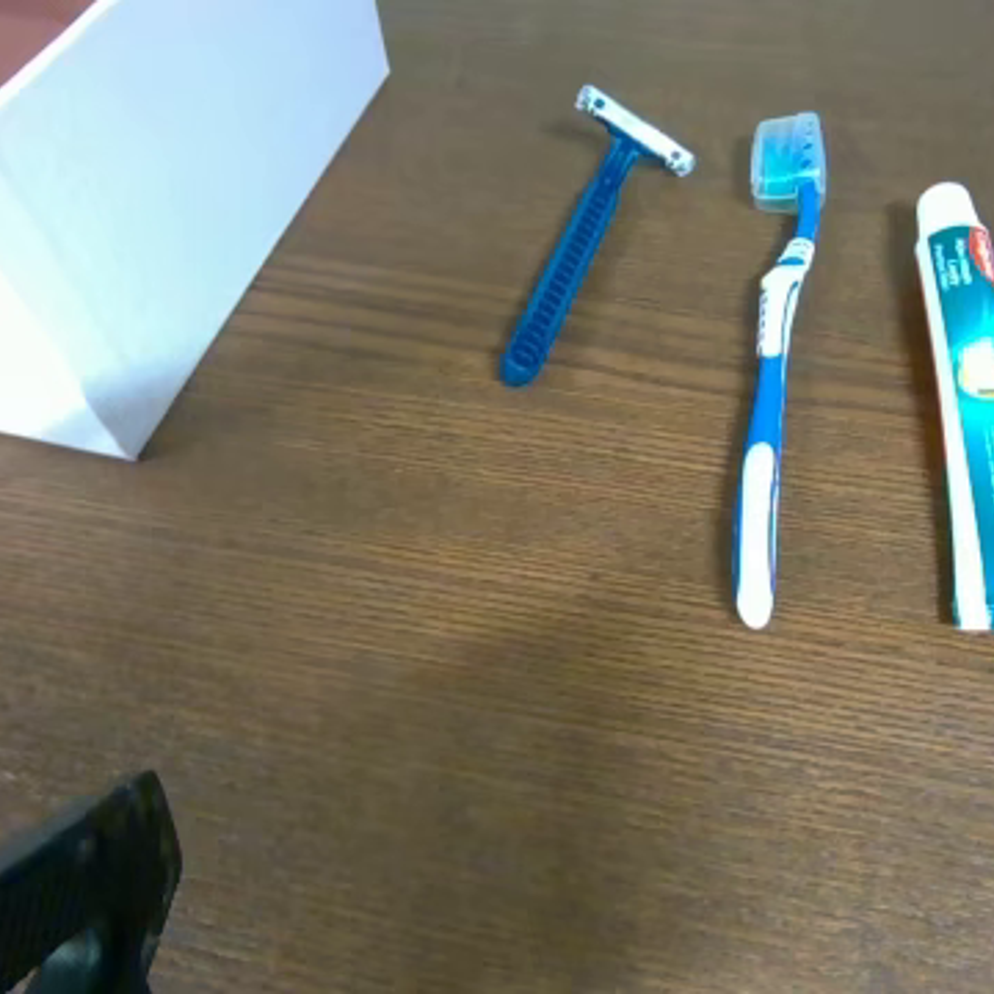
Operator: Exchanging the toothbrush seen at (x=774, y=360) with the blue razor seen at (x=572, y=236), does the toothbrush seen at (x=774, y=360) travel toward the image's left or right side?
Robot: Left.
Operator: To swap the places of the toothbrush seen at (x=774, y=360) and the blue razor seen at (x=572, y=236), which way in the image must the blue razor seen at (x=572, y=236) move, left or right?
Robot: Right.
